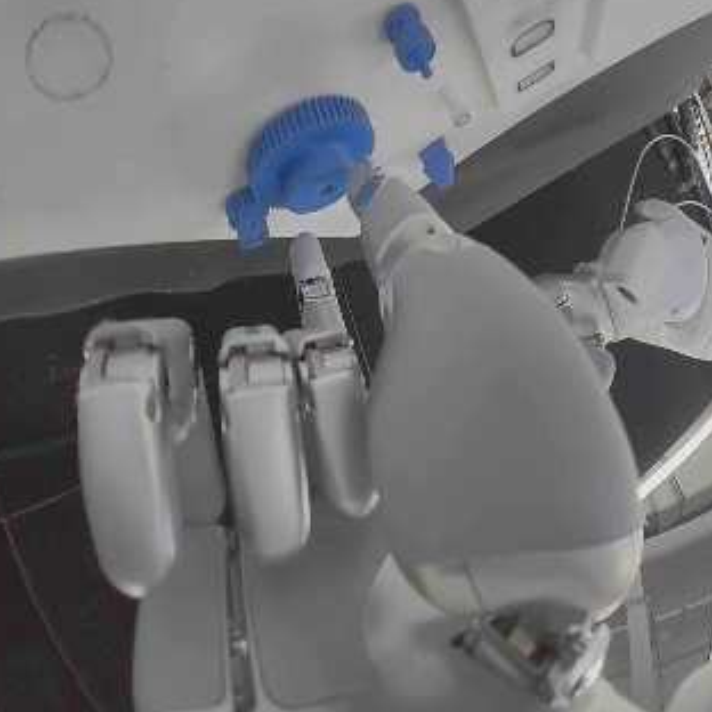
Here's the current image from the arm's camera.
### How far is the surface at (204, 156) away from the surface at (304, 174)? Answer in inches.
Around 1.7 inches

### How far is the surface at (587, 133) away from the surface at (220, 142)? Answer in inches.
Around 17.4 inches

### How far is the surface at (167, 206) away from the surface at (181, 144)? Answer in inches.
Around 1.4 inches

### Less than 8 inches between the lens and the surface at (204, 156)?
Yes

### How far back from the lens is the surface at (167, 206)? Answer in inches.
Around 4.8 inches

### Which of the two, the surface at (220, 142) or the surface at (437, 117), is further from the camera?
The surface at (437, 117)

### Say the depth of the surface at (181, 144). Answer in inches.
Around 3.7 inches

